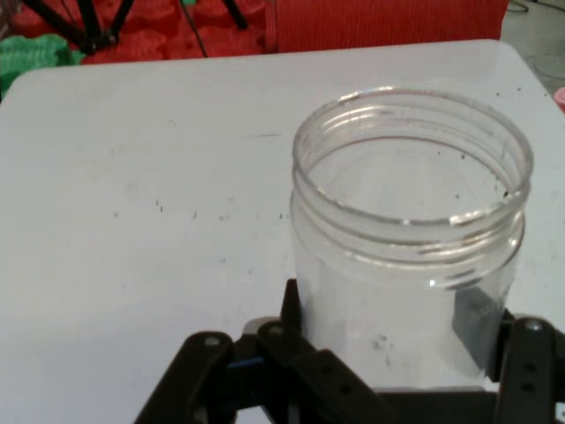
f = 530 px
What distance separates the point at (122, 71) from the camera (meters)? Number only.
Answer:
0.654
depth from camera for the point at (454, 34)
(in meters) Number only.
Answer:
0.726
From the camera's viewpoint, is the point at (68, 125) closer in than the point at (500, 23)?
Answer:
yes
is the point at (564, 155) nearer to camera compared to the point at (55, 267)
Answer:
no
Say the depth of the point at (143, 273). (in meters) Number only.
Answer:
0.421
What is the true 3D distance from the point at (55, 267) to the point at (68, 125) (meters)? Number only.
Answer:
0.204
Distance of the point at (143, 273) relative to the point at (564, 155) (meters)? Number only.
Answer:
0.394
